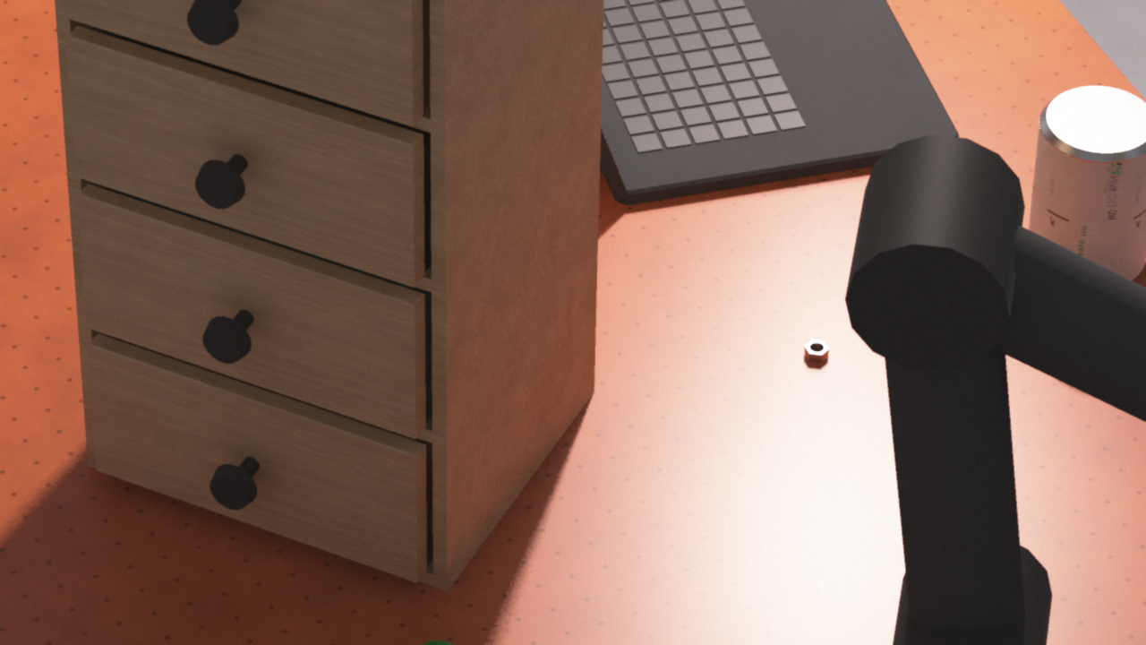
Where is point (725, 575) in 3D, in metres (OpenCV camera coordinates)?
(0.088, 0.145, 2.641)

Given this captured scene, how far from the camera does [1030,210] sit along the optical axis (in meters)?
2.84

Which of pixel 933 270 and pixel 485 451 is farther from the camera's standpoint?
pixel 485 451

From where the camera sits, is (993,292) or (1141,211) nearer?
(993,292)

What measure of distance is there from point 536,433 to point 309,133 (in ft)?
1.04

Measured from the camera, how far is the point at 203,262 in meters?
2.54

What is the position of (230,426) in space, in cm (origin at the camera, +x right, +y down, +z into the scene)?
(-19.4, 5.9, 260.9)

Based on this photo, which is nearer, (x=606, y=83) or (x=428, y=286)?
(x=428, y=286)

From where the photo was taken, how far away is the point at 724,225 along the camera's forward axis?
288.4cm

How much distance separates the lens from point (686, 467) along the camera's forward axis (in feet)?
8.89

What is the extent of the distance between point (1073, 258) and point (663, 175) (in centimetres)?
71.3

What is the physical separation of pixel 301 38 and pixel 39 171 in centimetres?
55.0

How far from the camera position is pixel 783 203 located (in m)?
2.90

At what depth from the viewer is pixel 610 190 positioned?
9.543ft

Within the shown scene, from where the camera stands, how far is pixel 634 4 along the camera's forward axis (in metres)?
3.04

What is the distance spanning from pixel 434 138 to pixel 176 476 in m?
0.34

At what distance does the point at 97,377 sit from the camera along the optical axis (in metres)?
2.64
